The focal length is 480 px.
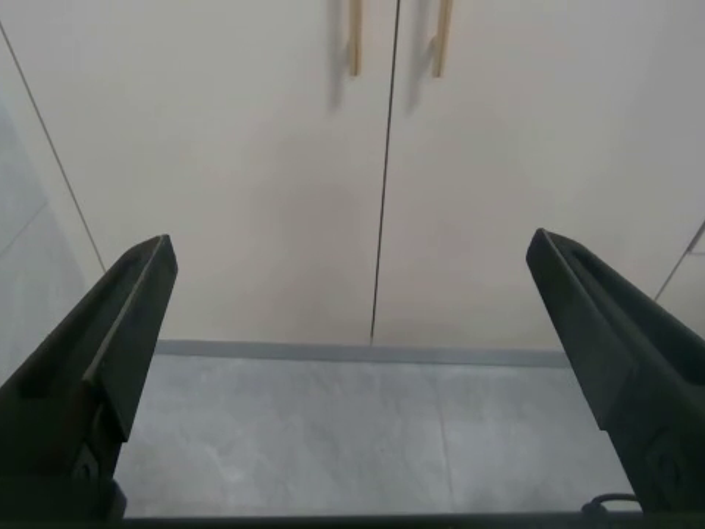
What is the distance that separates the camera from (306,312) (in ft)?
2.370

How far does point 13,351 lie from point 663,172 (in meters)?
0.783

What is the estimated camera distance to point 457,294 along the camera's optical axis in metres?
0.701

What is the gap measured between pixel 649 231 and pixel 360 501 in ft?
1.782

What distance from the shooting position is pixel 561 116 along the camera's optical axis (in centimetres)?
51.9

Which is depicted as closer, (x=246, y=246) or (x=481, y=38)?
(x=481, y=38)

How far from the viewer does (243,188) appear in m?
0.576

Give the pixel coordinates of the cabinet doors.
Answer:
[387,162]

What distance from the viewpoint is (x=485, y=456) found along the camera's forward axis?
0.755m

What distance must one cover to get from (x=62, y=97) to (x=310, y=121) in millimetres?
274

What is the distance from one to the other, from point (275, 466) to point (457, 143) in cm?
54.8

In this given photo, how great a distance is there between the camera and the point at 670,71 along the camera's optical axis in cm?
48.6

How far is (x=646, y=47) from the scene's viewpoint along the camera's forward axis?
47.2 cm

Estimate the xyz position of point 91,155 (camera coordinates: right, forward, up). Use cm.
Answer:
(-31.1, 54.0, 13.0)

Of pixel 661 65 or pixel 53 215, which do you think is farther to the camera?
pixel 53 215

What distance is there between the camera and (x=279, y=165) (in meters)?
0.555

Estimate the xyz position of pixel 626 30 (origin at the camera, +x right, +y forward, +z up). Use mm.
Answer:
(257, 461, 221)

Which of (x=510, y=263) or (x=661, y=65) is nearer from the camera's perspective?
(x=661, y=65)
